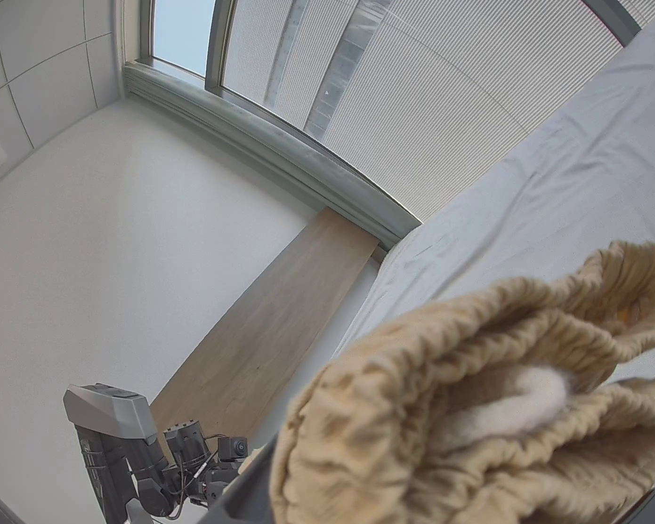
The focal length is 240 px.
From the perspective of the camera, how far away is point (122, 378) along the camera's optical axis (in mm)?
730

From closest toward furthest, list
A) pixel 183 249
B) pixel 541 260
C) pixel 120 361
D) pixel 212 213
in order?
pixel 541 260 → pixel 120 361 → pixel 183 249 → pixel 212 213

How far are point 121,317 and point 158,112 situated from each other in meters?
1.589

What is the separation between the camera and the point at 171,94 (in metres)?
1.352

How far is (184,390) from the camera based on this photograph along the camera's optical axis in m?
0.772

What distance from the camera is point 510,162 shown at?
72.1cm

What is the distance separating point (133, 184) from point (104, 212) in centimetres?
24.0

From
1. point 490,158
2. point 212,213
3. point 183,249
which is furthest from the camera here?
point 212,213

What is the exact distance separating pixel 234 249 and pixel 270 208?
0.357 metres

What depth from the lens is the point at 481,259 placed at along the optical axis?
20.59 inches

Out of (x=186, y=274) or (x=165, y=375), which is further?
(x=186, y=274)

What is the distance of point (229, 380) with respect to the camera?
847 millimetres

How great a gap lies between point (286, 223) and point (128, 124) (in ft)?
4.730

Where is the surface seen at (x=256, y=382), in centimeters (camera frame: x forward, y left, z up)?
(87.6, 28.4, -47.4)

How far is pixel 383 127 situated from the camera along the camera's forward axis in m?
1.177

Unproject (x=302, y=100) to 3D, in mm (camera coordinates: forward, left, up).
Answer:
(1289, 136, 929)

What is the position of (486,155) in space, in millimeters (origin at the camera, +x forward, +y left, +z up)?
(975, -715, 506)

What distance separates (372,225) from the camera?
1.412 meters

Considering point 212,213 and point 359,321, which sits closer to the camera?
point 359,321

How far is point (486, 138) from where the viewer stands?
933 mm

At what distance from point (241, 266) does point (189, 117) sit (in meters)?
1.163

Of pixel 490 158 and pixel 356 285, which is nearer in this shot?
pixel 490 158

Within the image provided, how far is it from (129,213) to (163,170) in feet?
1.166
